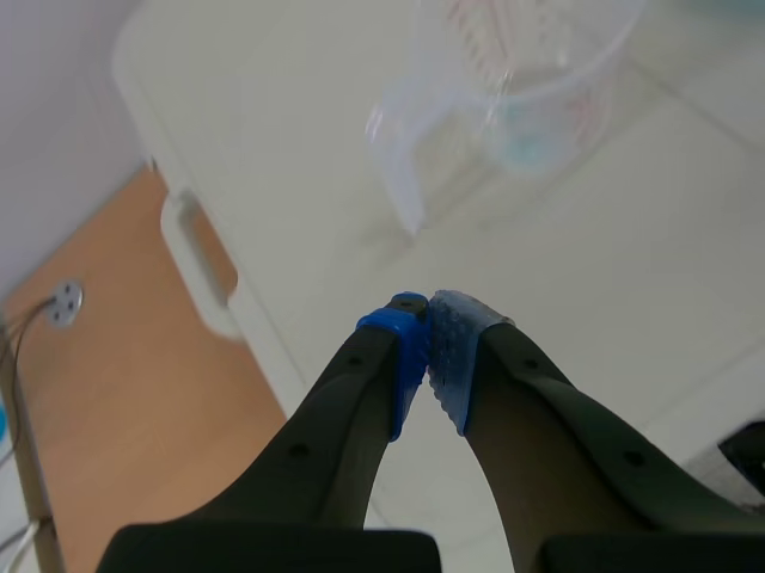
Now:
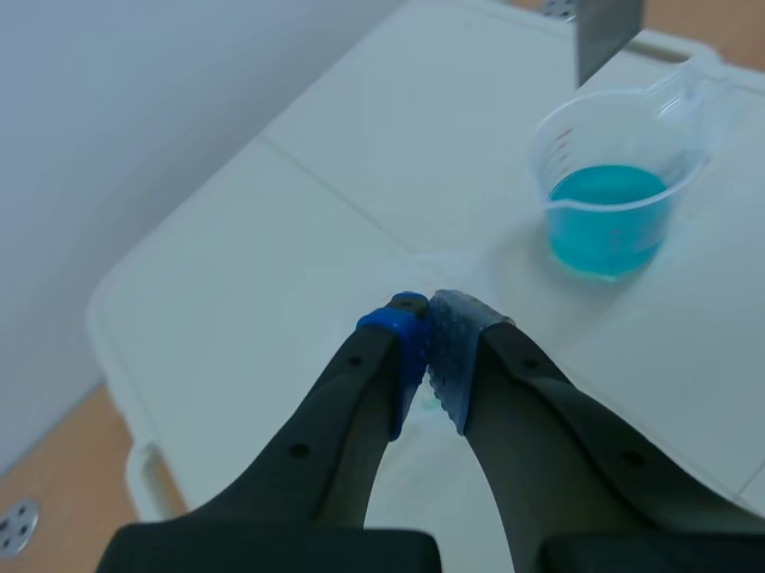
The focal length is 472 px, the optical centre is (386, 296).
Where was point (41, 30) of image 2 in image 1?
out of view
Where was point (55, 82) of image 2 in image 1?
out of view
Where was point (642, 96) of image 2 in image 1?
out of view
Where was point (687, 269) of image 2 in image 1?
out of view
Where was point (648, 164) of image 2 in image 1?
out of view
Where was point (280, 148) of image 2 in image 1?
out of view
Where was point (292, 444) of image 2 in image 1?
on the gripper
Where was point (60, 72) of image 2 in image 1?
out of view
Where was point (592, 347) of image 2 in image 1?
[729, 93]
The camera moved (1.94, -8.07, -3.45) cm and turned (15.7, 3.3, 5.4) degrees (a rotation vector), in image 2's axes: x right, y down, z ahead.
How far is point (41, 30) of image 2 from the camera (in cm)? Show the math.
In image 1: out of view, so can't triangulate
Depth by eye ≈ 47.9 cm
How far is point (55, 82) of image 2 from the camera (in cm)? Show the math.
In image 1: out of view, so can't triangulate
Depth by eye ≈ 50.8 cm
